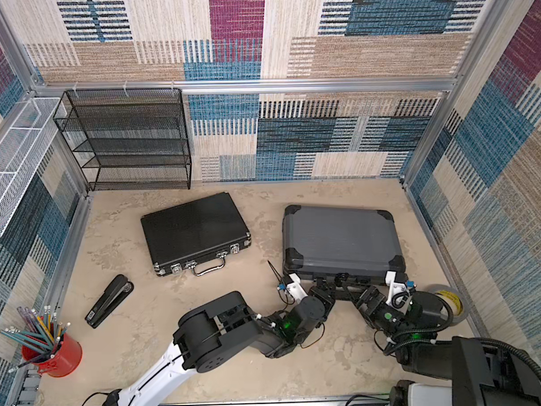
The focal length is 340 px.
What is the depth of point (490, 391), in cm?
44.8
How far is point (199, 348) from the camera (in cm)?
55.5
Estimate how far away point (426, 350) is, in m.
0.63
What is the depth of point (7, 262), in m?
0.85
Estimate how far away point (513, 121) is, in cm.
78.8
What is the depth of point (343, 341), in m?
0.88
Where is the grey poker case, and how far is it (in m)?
(359, 244), 0.938 m
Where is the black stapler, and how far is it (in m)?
(116, 293), 0.923 m
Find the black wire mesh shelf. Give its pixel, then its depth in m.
(119, 139), 1.113 m
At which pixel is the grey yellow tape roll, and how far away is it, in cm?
(459, 303), 91.1 cm
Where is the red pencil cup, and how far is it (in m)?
(67, 354), 0.865 m
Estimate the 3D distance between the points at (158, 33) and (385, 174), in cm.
91.9
